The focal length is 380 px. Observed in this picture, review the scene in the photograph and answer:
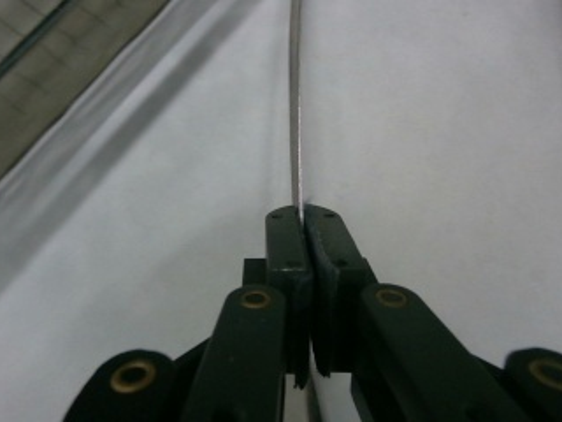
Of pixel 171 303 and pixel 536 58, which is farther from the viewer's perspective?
pixel 536 58

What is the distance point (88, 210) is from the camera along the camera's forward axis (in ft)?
0.393

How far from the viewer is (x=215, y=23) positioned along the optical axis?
0.137 meters

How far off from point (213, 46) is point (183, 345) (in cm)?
10.1

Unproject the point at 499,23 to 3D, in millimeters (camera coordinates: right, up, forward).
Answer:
(82, 70, 144)

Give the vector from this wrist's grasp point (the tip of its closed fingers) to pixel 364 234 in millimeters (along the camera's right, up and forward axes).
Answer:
(21, 0, 10)

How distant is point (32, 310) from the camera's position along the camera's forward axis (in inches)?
4.41

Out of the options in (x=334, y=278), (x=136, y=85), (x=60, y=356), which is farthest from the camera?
(x=136, y=85)

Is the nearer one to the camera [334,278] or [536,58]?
[334,278]

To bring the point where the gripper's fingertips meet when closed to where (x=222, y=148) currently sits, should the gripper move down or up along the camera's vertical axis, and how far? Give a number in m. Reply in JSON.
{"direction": "up", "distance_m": 0.028}

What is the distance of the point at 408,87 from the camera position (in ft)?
0.447

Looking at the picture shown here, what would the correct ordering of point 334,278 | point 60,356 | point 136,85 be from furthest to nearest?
point 136,85
point 60,356
point 334,278

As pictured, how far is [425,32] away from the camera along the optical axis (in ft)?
0.465

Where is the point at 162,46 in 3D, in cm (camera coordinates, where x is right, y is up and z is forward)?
(-4.2, 5.8, 13.4)

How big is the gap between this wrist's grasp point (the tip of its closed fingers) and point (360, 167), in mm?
34

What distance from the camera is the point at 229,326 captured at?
0.062 meters

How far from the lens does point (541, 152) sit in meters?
0.134

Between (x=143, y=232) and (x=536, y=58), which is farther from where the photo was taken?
(x=536, y=58)

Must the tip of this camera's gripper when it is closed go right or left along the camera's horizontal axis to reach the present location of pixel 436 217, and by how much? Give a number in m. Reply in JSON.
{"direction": "right", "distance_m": 0.045}

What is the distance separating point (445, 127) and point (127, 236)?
113 millimetres

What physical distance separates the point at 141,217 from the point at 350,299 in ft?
0.248

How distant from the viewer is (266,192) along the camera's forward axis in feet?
0.409

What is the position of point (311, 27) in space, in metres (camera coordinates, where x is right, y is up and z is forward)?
(0.011, 0.067, 0.139)

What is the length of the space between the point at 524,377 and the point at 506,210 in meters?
0.087

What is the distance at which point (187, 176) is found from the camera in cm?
12.4

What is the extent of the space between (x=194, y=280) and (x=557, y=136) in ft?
0.438

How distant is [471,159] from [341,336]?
0.088m
